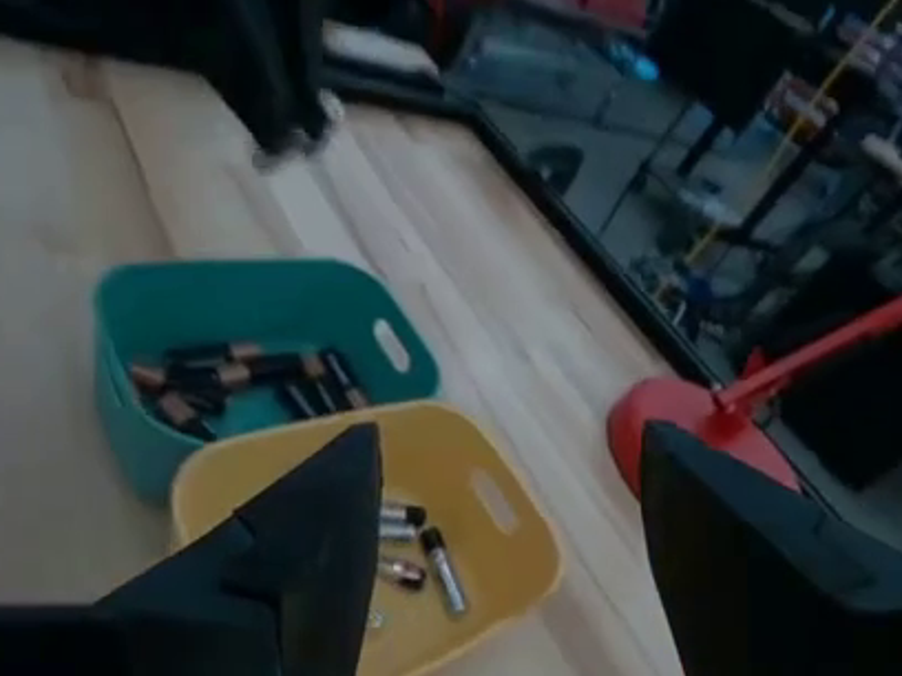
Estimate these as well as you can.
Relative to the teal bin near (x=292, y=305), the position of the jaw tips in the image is lower.
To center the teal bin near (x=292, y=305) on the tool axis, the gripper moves 3.5 in to the left and 3.0 in down.
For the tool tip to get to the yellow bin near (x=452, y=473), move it 0.1 in to the left, 5.4 in down and 8.1 in forward.
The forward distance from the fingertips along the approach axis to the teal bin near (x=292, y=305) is 10.9 in.
